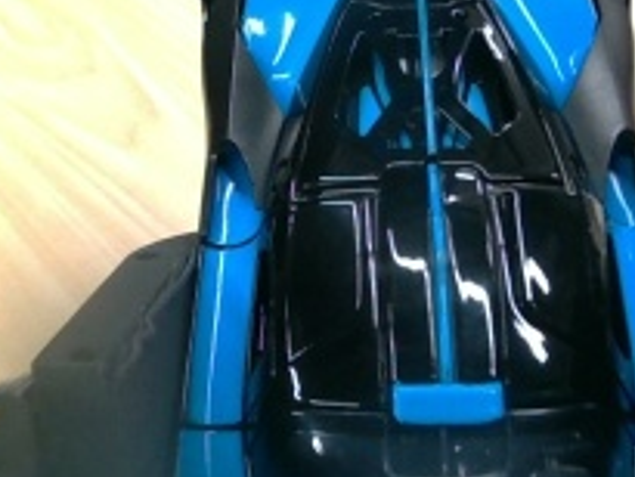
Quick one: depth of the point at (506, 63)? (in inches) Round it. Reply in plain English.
The scene depth at the point at (506, 63) is 3 inches.
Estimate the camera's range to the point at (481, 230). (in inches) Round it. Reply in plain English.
The point at (481, 230) appears at a camera distance of 3 inches.
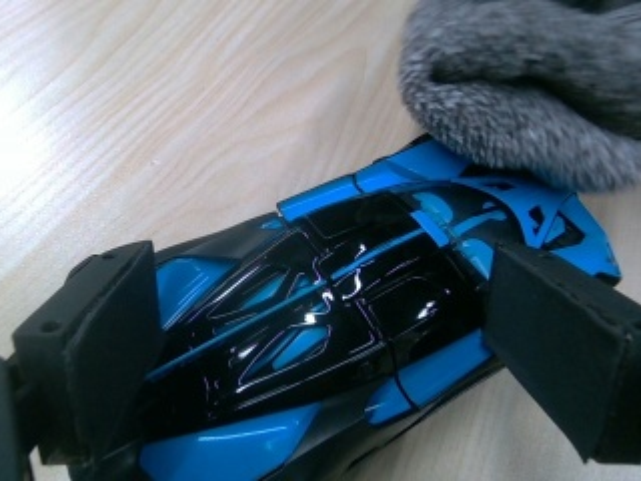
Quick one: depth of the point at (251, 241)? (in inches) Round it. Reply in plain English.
The scene depth at the point at (251, 241) is 4 inches.
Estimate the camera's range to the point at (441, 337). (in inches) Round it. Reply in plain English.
The point at (441, 337) appears at a camera distance of 4 inches.
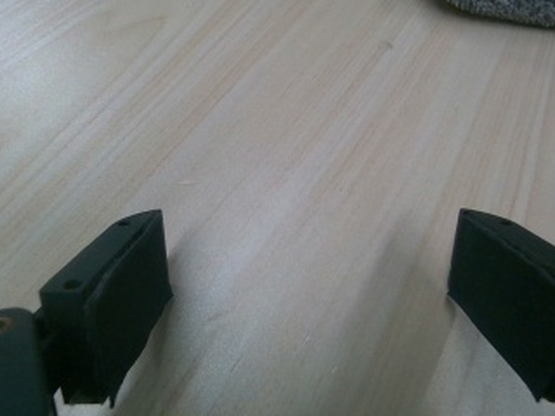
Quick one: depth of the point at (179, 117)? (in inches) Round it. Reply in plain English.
The scene depth at the point at (179, 117) is 5 inches.
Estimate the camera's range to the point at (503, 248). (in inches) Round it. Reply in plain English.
The point at (503, 248) appears at a camera distance of 3 inches.
